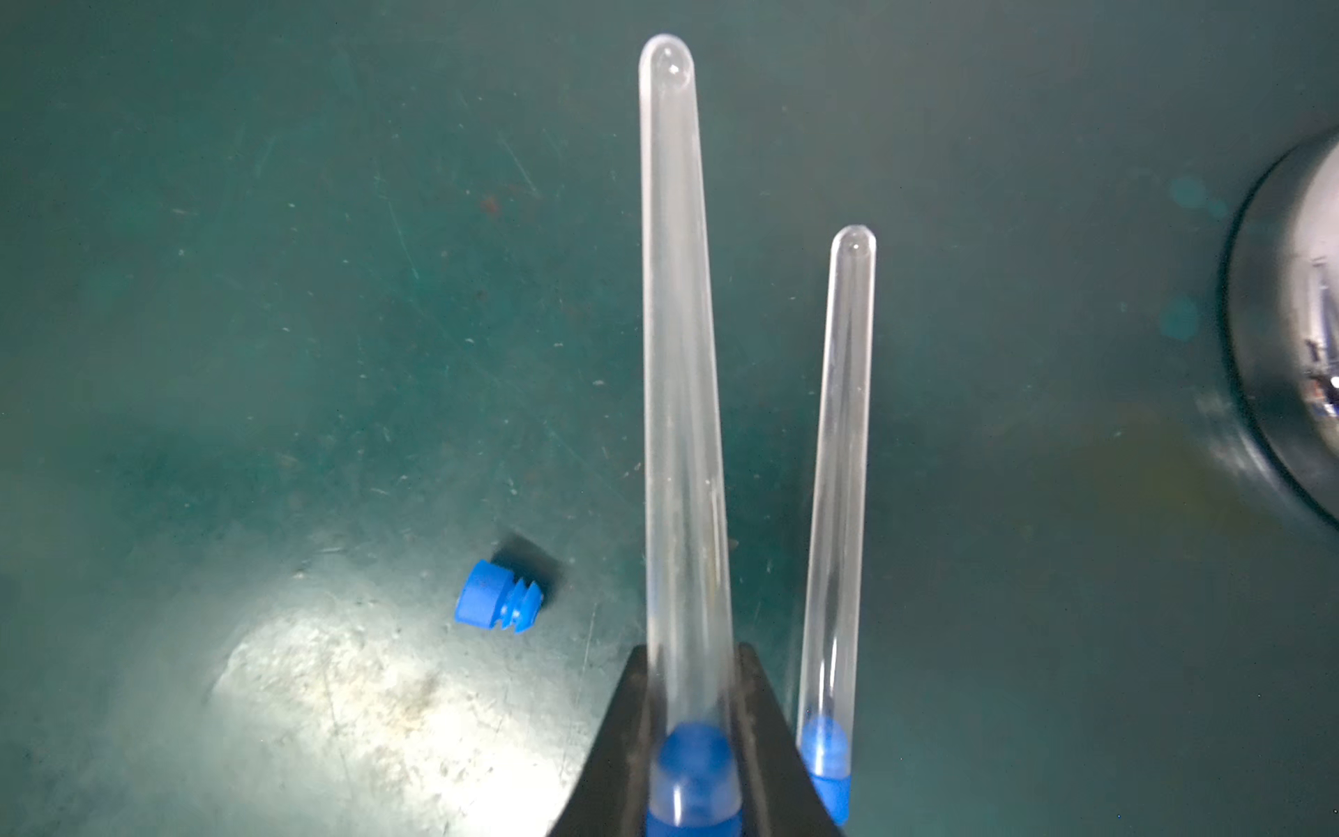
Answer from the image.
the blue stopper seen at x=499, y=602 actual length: 2.1 centimeters.
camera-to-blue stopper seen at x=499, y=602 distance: 13.2 centimeters.
